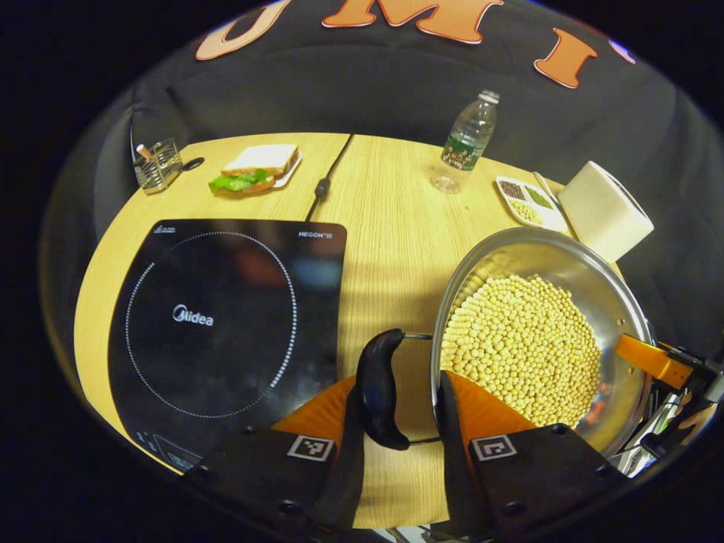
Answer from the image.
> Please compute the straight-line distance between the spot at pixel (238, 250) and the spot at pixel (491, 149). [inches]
23.4 inches
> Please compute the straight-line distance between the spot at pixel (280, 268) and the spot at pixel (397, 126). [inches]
19.3 inches
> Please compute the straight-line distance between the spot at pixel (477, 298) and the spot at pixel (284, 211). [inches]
10.5 inches
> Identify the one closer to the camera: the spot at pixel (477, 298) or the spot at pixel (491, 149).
the spot at pixel (477, 298)
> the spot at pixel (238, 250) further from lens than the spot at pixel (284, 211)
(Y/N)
N
